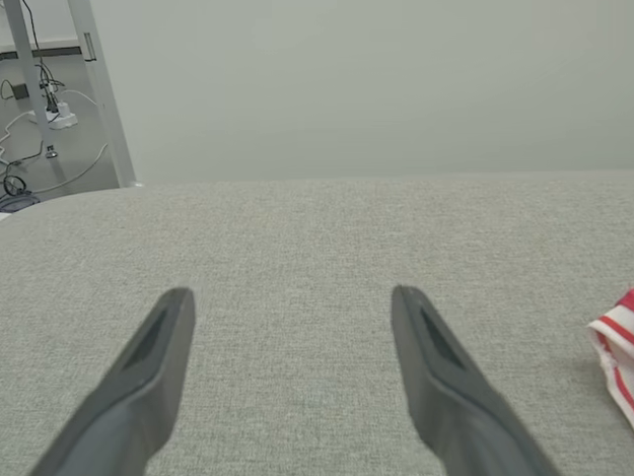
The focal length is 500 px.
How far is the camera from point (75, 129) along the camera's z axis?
70.21 inches

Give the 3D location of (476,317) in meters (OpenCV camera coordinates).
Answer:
(0.086, 0.043, 0.274)

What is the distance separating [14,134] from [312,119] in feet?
5.17

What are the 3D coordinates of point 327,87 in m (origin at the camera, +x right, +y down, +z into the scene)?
(0.013, -0.194, 0.657)

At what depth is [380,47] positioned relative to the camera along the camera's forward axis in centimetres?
62.7

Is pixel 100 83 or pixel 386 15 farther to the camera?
pixel 100 83

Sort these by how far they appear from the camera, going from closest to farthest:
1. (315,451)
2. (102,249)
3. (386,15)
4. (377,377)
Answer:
(315,451)
(377,377)
(102,249)
(386,15)

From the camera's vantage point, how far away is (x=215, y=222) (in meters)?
0.38

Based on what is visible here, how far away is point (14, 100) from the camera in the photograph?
2.14m

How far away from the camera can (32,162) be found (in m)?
1.56

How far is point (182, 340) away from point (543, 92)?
666 millimetres

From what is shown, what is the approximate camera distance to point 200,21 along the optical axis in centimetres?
62.0

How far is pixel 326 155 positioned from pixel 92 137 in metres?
1.30

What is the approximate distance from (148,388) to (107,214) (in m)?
0.38

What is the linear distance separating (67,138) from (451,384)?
1900mm

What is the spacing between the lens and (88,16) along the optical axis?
62.2 centimetres

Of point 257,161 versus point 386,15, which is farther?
point 257,161

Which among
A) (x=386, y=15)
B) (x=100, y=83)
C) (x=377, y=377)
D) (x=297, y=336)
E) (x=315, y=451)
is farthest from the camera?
(x=100, y=83)

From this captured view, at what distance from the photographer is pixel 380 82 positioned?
0.65 m

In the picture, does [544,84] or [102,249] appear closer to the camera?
[102,249]

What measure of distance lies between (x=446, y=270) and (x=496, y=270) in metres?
0.03

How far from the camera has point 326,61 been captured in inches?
25.14

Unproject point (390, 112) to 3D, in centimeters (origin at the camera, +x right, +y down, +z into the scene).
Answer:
(9.5, -16.4, 66.9)
